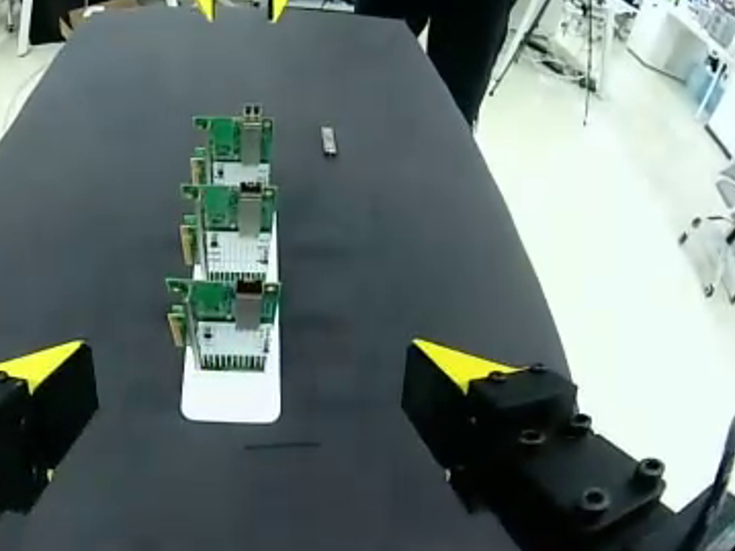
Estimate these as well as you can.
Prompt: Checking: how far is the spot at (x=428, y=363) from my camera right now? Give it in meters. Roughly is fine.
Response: roughly 0.12 meters

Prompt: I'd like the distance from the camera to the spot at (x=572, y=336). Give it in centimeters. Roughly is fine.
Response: roughly 143 centimeters

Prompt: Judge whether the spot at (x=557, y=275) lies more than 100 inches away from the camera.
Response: no

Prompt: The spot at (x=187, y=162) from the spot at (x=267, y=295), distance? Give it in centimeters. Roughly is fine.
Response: roughly 31 centimeters

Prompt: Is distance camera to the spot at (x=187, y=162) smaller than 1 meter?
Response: yes

